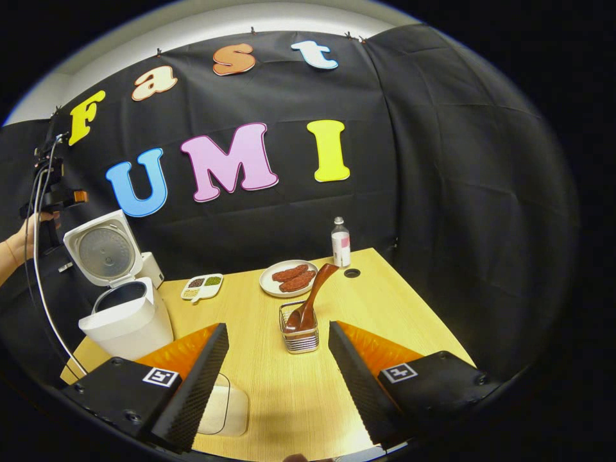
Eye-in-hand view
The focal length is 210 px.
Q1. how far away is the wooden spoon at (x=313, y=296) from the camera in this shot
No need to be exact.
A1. 17 inches.

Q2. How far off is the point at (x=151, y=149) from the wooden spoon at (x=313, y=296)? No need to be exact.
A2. 34 inches.

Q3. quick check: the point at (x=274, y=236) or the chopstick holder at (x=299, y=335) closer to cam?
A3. The chopstick holder at (x=299, y=335).

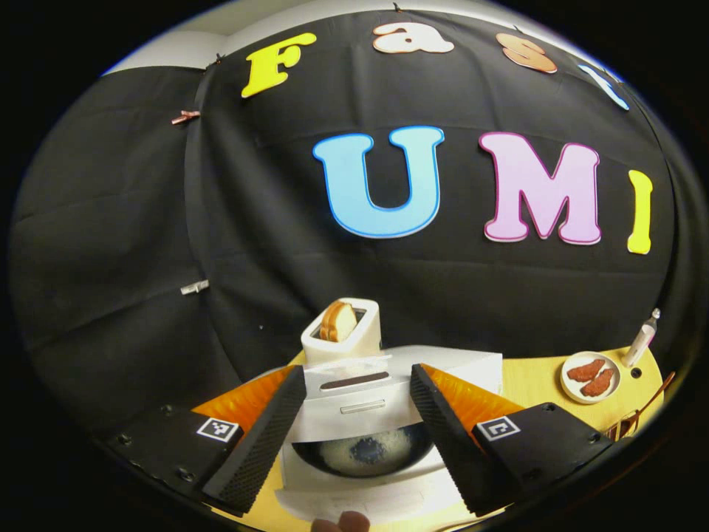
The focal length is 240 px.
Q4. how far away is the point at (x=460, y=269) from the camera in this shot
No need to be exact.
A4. 21 inches.

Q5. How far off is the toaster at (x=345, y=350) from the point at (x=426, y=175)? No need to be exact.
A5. 18 inches.

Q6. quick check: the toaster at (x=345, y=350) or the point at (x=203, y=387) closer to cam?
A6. The toaster at (x=345, y=350).

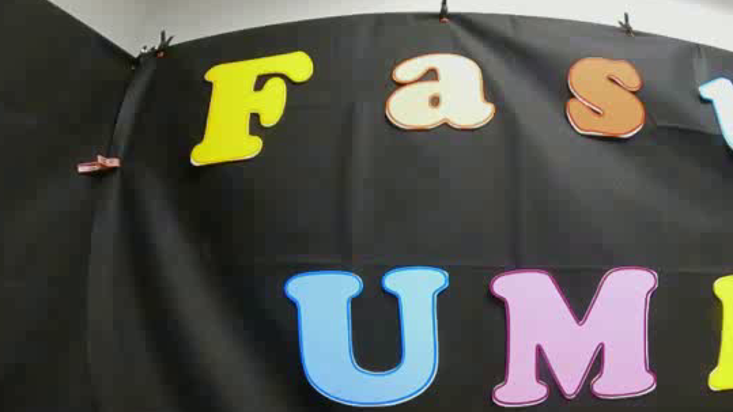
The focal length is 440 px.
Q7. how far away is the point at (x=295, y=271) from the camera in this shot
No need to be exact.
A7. 35 inches.

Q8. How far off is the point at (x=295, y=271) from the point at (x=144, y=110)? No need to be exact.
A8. 28 inches.

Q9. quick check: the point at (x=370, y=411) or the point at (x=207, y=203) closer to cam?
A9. The point at (x=370, y=411).

